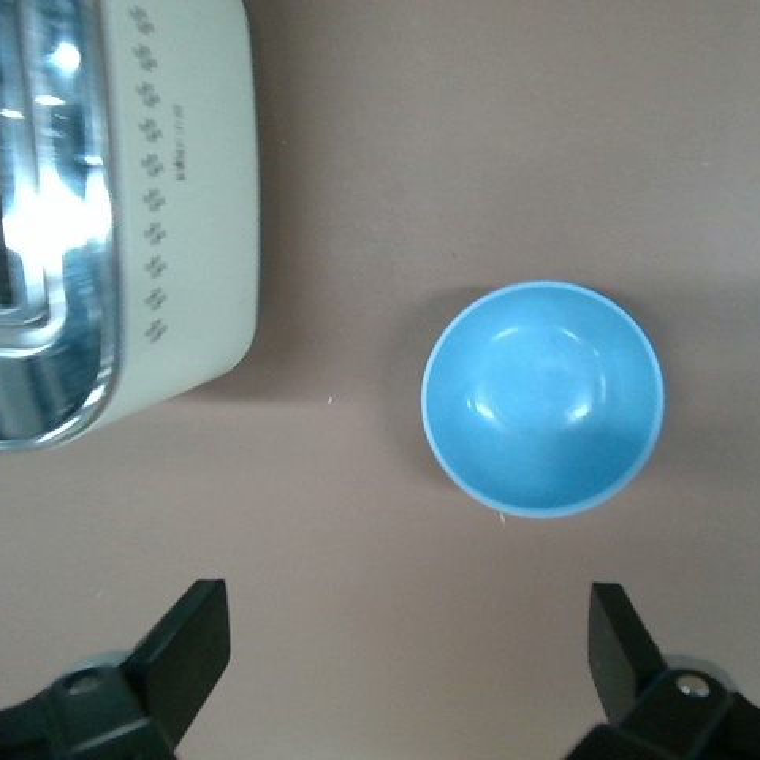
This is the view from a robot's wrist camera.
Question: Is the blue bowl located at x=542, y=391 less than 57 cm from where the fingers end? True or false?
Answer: true

